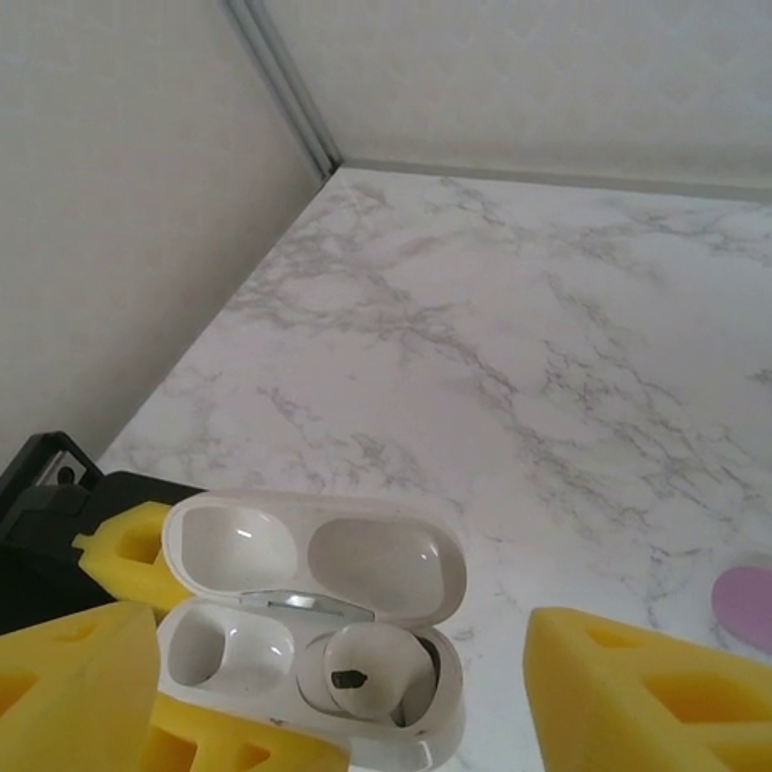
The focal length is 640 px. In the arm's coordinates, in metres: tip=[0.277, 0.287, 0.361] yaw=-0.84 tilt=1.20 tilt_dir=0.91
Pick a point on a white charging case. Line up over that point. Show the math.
White charging case: pixel (282, 570)
Where the gripper would land: (396, 675)
Offset right in the picture ≈ -0.020 m
Offset up in the picture ≈ 0.020 m
Picture right, in the arm's axes = (cos(yaw), sin(yaw)) = (cos(-0.84), sin(-0.84)) = (0.667, -0.745)
Picture up, in the arm's axes = (-sin(yaw), cos(yaw)) = (0.745, 0.667)
Move = offset right × picture right + offset up × picture up = -0.020 × (0.667, -0.745) + 0.020 × (0.745, 0.667) = (0.002, 0.028) m
New position = tip + move = (0.277, 0.287) + (0.002, 0.028) = (0.279, 0.315) m
Distance to move = √(0.002² + 0.028²) = 0.028 m
Lined up already (within 0.02 m)? 0.028 ≥ 0.02, so no
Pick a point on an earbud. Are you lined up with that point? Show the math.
Earbud: pixel (372, 671)
Where the gripper would land: (396, 675)
Offset right in the picture ≈ -0.004 m
Offset up in the picture ≈ 0.001 m
Picture right, in the arm's axes = (cos(yaw), sin(yaw)) = (cos(-0.84), sin(-0.84)) = (0.667, -0.745)
Picture up, in the arm's axes = (-sin(yaw), cos(yaw)) = (0.745, 0.667)
Move = offset right × picture right + offset up × picture up = -0.004 × (0.667, -0.745) + 0.001 × (0.745, 0.667) = (-0.002, 0.004) m
New position = tip + move = (0.277, 0.287) + (-0.002, 0.004) = (0.275, 0.291) m
Distance to move = √((-0.002)² + 0.004²) = 0.004 m
Lined up (within 0.02 m)? 0.004 < 0.02, so yes
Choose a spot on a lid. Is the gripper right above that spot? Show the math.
Lid: pixel (361, 558)
Where the gripper would land: (396, 675)
Offset right in the picture ≈ -0.002 m
Offset up in the picture ≈ 0.020 m
Picture right, in the arm's axes = (cos(yaw), sin(yaw)) = (cos(-0.84), sin(-0.84)) = (0.667, -0.745)
Picture up, in the arm's axes = (-sin(yaw), cos(yaw)) = (0.745, 0.667)
Move = offset right × picture right + offset up × picture up = -0.002 × (0.667, -0.745) + 0.020 × (0.745, 0.667) = (0.014, 0.015) m
New position = tip + move = (0.277, 0.287) + (0.014, 0.015) = (0.291, 0.302) m
Distance to move = √(0.014² + 0.015²) = 0.021 m
Lined up (within 0.02 m)? 0.021 ≥ 0.02, so no
